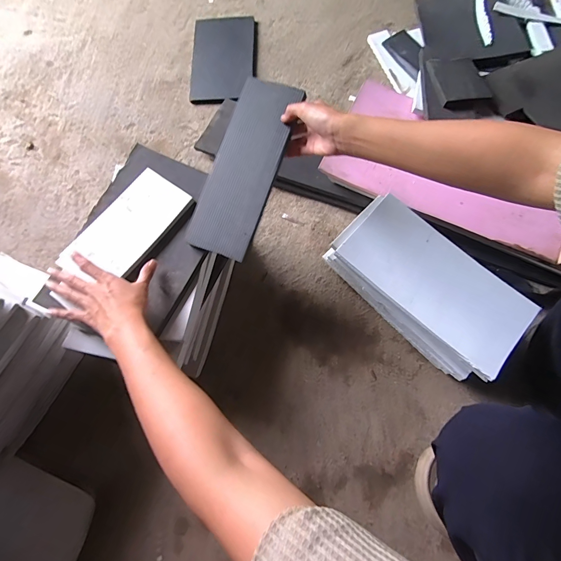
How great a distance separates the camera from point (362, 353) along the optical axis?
0.591 metres

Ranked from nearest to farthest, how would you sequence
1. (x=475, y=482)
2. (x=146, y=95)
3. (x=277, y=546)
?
1. (x=277, y=546)
2. (x=475, y=482)
3. (x=146, y=95)

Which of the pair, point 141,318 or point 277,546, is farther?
point 141,318

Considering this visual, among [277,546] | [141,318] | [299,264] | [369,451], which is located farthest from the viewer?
[299,264]

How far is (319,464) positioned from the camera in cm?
52.9

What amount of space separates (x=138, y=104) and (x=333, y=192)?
523 mm

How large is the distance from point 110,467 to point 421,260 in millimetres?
607

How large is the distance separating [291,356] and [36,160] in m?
0.735

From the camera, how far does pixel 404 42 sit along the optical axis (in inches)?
30.99

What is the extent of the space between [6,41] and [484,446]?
4.430ft

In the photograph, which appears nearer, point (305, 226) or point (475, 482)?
point (475, 482)

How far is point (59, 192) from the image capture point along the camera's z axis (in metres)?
0.724

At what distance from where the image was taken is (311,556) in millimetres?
173

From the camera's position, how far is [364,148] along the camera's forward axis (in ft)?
1.295

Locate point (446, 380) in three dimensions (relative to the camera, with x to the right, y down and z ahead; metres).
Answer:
(0.285, 0.173, 0.565)

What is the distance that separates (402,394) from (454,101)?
573 millimetres

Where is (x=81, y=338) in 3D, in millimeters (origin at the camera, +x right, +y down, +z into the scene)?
(-287, 83, 473)

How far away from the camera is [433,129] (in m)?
0.340

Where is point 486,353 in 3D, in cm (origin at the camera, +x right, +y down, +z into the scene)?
(29.1, 10.2, 46.4)

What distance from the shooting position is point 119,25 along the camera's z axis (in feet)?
2.916

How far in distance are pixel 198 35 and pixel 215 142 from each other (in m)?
0.366

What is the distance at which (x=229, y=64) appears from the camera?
0.804 m

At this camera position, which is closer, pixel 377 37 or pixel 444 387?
pixel 444 387
